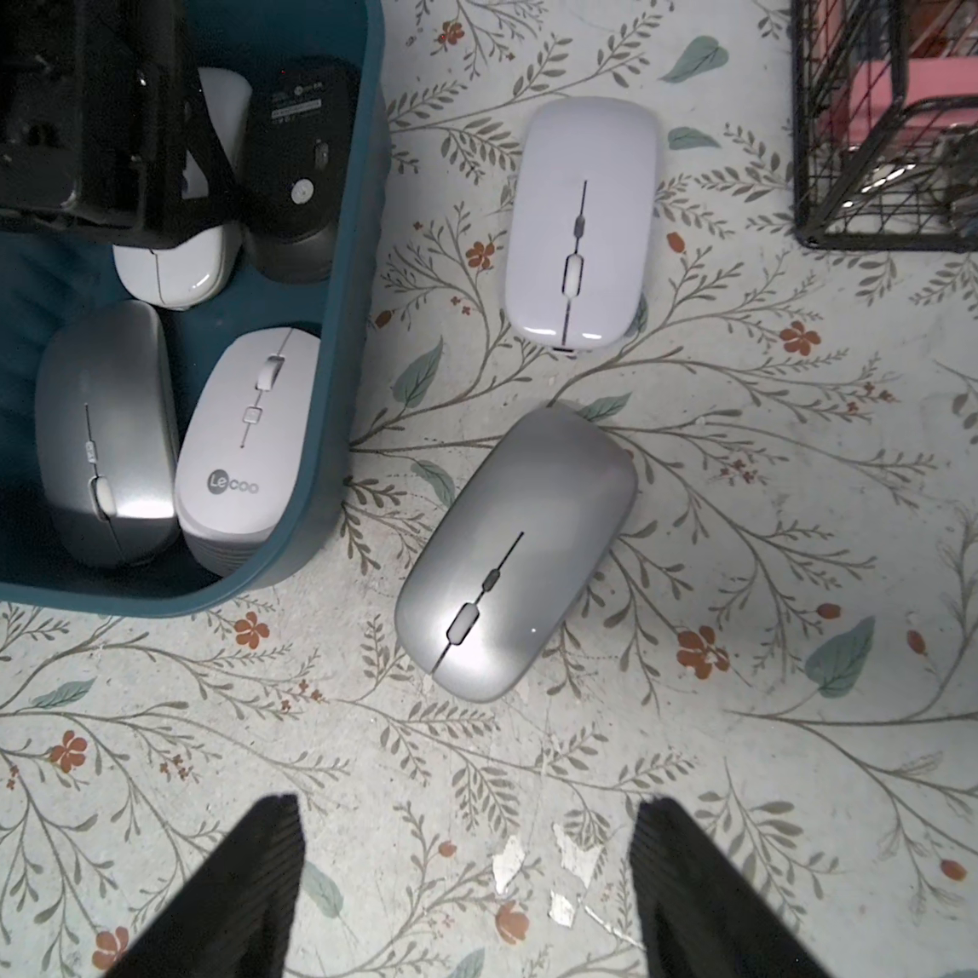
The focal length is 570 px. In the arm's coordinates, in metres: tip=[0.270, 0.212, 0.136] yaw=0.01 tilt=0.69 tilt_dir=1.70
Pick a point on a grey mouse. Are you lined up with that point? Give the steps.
Grey mouse: pixel (533, 520)
Spot straight below the gripper: (513, 723)
Offset right in the picture ≈ 0.010 m
Offset up in the picture ≈ 0.069 m
Picture right, in the arm's axes = (cos(yaw), sin(yaw)) = (cos(0.01), sin(0.01)) = (1.000, 0.010)
Picture up, in the arm's axes = (-sin(yaw), cos(yaw)) = (-0.010, 1.000)
Move = offset right · picture right + offset up · picture up = 0.010 · (1.000, 0.010) + 0.069 · (-0.010, 1.000) = (0.009, 0.069) m
Goal = tip + move = (0.270, 0.212) + (0.009, 0.069) = (0.279, 0.281) m
Length of the move = √(0.009² + 0.069²) = 0.070 m
Lined up (within 0.02 m)? 0.070 ≥ 0.02, so no
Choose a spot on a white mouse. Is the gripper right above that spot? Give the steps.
White mouse: pixel (244, 438)
Spot straight below the gripper: (513, 723)
Offset right in the picture ≈ -0.100 m
Offset up in the picture ≈ 0.099 m
Picture right, in the arm's axes = (cos(yaw), sin(yaw)) = (cos(0.01), sin(0.01)) = (1.000, 0.010)
Picture up, in the arm's axes = (-sin(yaw), cos(yaw)) = (-0.010, 1.000)
Move = offset right · picture right + offset up · picture up = -0.100 · (1.000, 0.010) + 0.099 · (-0.010, 1.000) = (-0.101, 0.098) m
Goal = tip + move = (0.270, 0.212) + (-0.101, 0.098) = (0.169, 0.310) m
Length of the move = √((-0.101)² + 0.098²) = 0.141 m
Lined up (within 0.02 m)? 0.141 ≥ 0.02, so no
